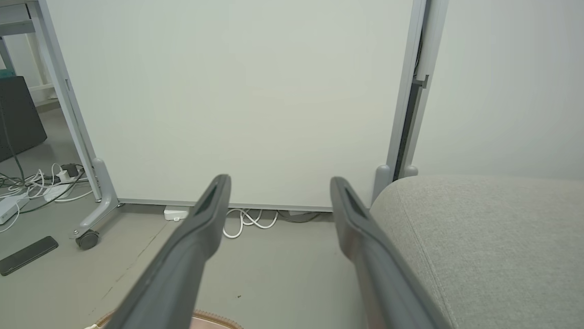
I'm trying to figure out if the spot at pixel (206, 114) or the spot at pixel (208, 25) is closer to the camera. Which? The spot at pixel (208, 25)
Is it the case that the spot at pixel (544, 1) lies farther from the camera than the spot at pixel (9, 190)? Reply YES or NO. NO
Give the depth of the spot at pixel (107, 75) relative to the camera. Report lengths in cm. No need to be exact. 69 cm
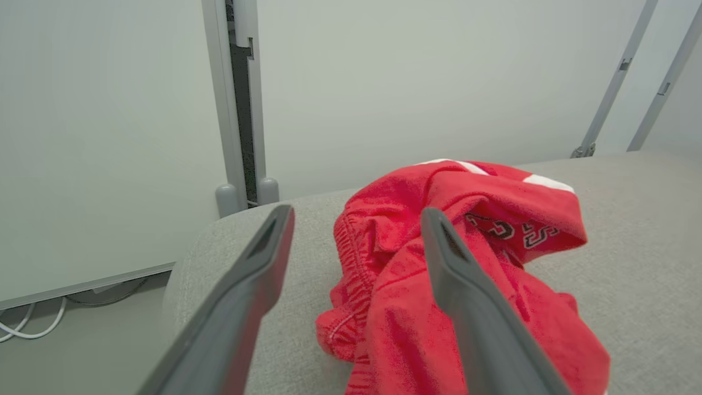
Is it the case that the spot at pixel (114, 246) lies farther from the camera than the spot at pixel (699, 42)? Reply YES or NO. NO
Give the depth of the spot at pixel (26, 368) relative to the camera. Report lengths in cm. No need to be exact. 53 cm
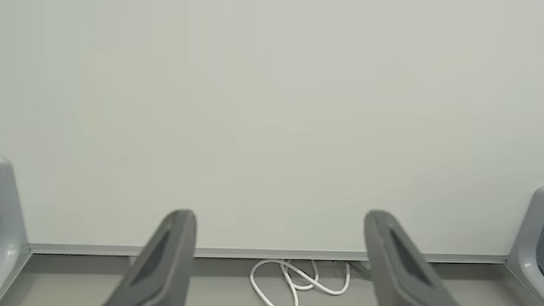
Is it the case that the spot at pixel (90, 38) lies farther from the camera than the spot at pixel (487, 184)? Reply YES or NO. NO
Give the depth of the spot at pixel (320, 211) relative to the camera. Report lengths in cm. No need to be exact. 79 cm
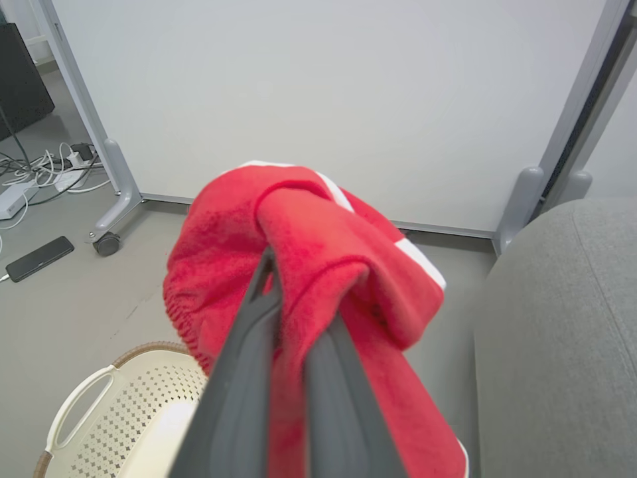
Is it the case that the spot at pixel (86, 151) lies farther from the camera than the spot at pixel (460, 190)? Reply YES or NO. YES
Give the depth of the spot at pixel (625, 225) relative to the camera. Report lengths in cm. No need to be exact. 33 cm
